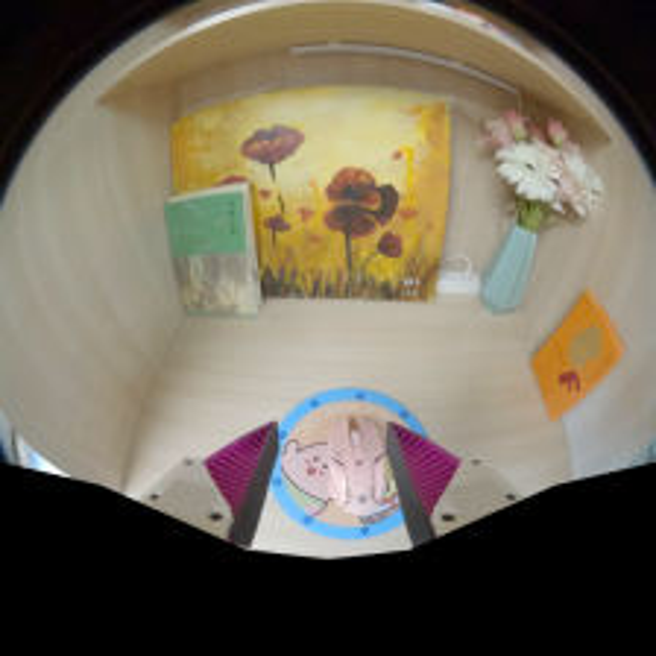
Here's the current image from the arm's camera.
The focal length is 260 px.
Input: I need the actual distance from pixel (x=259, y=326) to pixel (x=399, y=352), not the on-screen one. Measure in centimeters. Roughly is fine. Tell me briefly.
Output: The estimated distance from pixel (x=399, y=352) to pixel (x=259, y=326) is 25 cm.
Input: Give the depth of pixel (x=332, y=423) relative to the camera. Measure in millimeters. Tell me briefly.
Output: Pixel (x=332, y=423) appears at a camera distance of 332 mm.
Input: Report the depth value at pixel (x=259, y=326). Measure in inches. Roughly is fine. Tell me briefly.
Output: In this image, the depth of pixel (x=259, y=326) is roughly 18 in.
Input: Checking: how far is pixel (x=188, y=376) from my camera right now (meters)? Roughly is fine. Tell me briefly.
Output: The z-distance from the camera to pixel (x=188, y=376) is 0.38 m.
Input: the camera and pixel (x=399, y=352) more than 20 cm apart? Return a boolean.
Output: true
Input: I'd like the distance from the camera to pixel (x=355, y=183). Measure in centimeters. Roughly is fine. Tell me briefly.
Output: The z-distance from the camera to pixel (x=355, y=183) is 36 cm.
